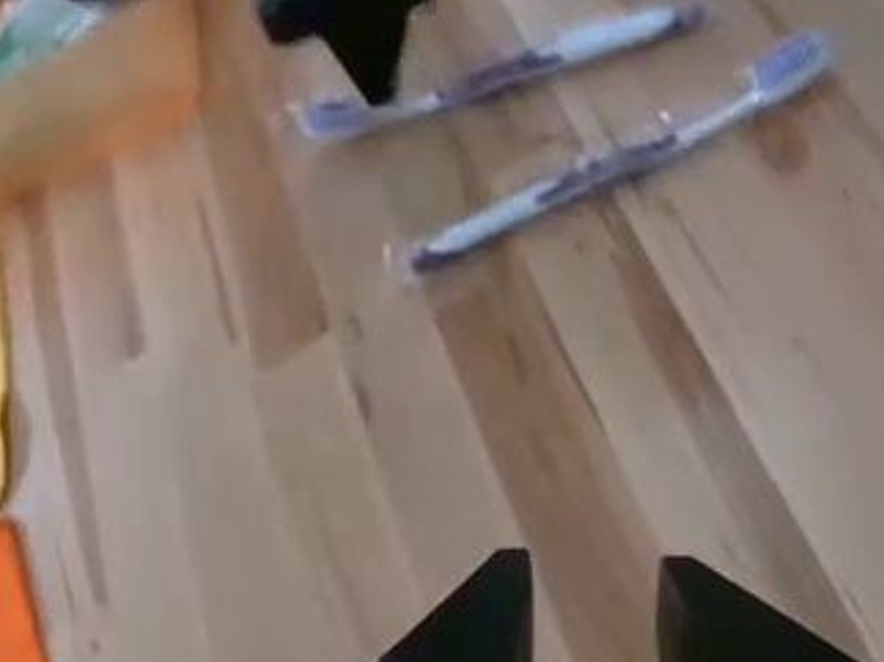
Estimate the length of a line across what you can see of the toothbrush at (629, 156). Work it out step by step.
Actual span ≈ 19.2 cm
Endpoints: (420, 274), (827, 46)
Apparent span = √((827 − 420)² + (274 − 46)²) = 467 px
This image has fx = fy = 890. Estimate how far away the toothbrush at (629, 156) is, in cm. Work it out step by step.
Distance from the camera = focal length × actual span / apparent span = 890 × 19.2 / 467 = 36.6 cm
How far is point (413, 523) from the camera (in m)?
0.35
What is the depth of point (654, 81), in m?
0.38
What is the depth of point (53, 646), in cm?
38.7
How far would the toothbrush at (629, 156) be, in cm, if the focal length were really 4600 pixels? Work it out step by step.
Distance from the camera = focal length × actual span / apparent span = 4600 × 19.2 / 467 = 189.1 cm
